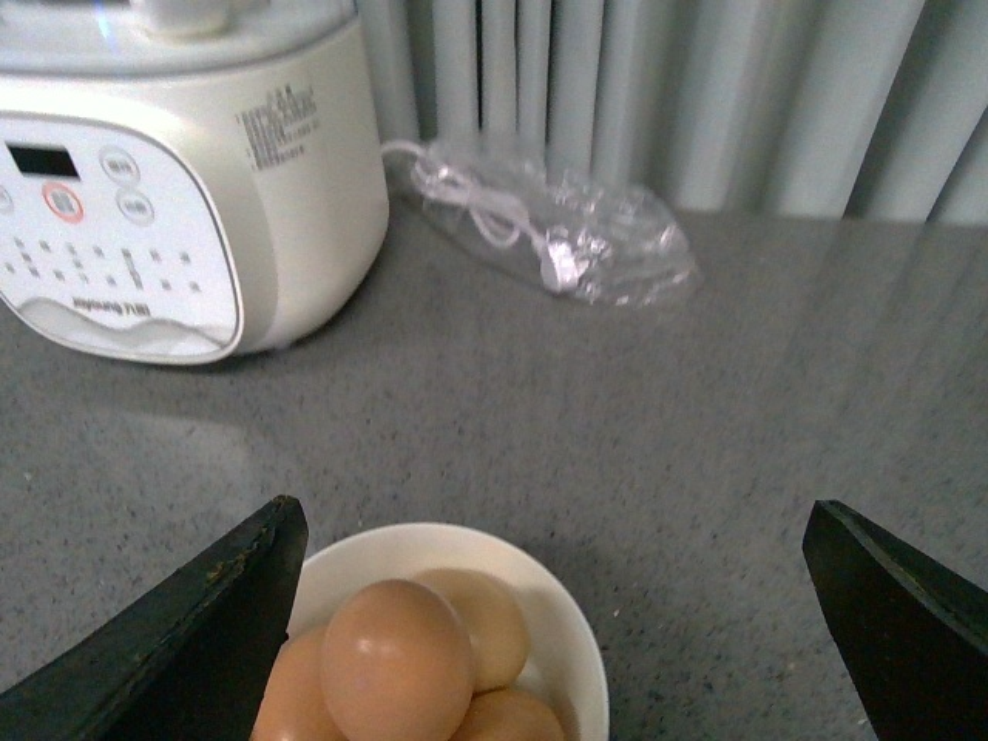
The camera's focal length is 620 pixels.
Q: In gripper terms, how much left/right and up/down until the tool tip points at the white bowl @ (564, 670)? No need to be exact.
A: Jog 15 mm right and 113 mm down.
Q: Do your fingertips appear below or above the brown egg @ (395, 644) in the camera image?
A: In the camera image, the fingertips are above the brown egg @ (395, 644).
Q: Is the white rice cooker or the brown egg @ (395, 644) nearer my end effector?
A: the brown egg
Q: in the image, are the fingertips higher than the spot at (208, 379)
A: No.
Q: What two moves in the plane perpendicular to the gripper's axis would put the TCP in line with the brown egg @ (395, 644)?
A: Shift 33 mm left and 65 mm down.
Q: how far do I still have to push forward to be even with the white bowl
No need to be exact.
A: It's 49 mm.
